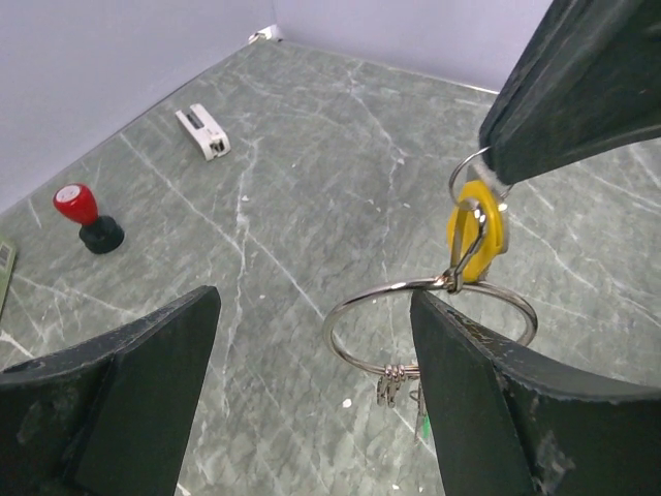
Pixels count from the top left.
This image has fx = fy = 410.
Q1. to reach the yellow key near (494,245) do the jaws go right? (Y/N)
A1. Y.

